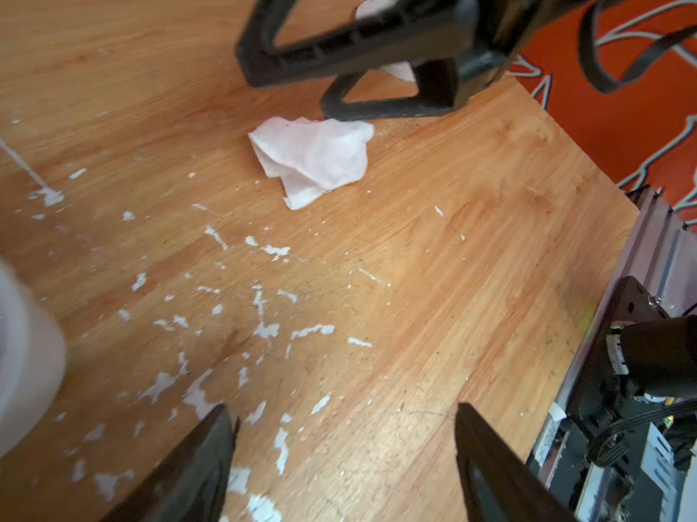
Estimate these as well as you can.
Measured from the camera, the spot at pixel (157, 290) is 18.6 centimetres away.
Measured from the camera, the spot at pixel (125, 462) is 15.5 centimetres away.
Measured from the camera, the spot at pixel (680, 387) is 25.2 centimetres away.
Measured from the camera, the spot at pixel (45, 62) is 21.2 centimetres away.
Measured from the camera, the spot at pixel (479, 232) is 29.9 centimetres away.
